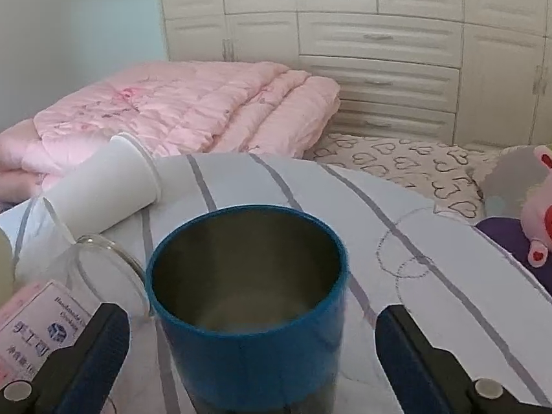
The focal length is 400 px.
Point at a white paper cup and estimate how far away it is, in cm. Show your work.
Location: (119, 180)
Opposite edges: (86, 160), (125, 218)
Size in pixels = sqrt((125 - 86)**2 + (218 - 160)**2) = 70 px
True size ~ 6.0 cm
Depth = focal length * true size / size in pixels = 400 * 6.0 / 70 = 34.3 cm
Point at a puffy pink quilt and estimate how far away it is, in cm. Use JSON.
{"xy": [180, 107], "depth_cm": 112.7}
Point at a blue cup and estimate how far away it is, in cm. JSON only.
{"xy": [244, 288], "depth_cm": 15.7}
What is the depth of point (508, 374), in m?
0.175
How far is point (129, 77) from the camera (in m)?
1.480
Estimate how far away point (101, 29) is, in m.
2.554
